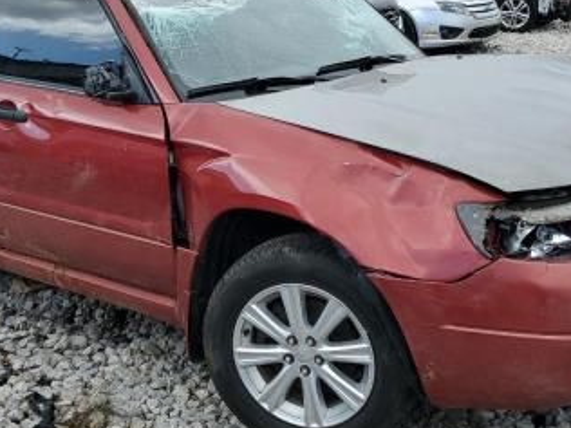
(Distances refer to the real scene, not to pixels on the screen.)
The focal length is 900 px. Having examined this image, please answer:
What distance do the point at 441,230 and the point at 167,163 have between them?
105cm

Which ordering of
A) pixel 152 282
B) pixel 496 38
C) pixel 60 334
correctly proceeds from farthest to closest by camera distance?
pixel 496 38 > pixel 60 334 > pixel 152 282

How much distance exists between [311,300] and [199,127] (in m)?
0.70

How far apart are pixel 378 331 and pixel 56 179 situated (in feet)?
4.85

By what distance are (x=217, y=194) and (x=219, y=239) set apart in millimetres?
205

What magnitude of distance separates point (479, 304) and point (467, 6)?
32.6 feet

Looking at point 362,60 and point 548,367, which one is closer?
point 548,367

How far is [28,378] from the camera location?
377 centimetres

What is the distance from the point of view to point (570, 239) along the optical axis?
2663 mm

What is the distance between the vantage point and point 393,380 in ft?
9.23

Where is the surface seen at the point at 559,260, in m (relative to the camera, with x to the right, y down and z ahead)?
(0.77, 0.13, 2.60)

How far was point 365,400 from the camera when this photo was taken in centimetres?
289

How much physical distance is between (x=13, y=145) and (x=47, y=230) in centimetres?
37

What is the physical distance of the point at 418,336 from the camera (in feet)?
8.86

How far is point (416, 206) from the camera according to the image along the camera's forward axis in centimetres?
266

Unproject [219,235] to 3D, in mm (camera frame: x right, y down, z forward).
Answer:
(-231, 75, 3148)

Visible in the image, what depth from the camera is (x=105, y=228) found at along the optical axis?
135 inches

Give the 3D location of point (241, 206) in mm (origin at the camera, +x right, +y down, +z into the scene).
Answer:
(-146, -24, 2967)

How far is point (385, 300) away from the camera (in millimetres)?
2714

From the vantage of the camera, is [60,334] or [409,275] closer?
[409,275]

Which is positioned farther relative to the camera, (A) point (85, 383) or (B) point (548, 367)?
(A) point (85, 383)

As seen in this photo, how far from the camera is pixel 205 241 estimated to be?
3136mm

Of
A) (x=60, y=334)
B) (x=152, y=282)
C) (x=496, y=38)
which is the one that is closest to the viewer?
(x=152, y=282)
